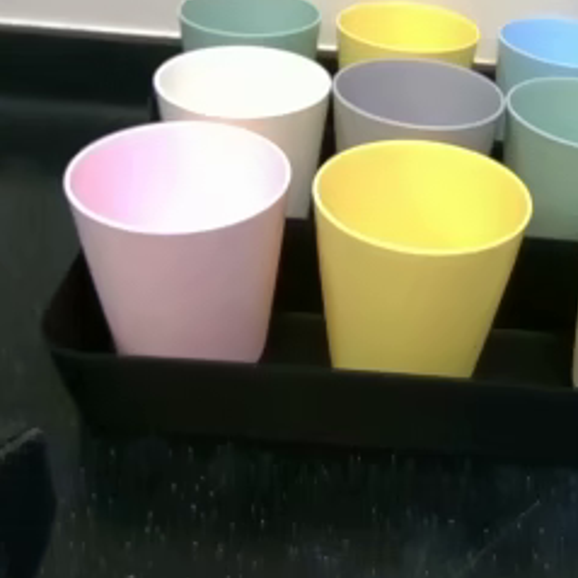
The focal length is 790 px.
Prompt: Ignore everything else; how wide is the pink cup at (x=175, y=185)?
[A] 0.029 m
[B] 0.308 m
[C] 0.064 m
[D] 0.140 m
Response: [C] 0.064 m

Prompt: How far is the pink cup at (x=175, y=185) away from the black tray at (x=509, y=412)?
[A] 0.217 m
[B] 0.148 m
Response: [B] 0.148 m

